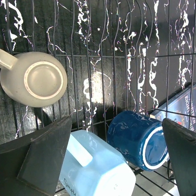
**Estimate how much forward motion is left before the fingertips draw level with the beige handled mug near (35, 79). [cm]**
Roughly 3.7 cm ahead of the tips.

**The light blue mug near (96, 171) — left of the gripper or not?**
Yep

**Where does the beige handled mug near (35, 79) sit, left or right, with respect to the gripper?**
It's left for the beige handled mug near (35, 79).

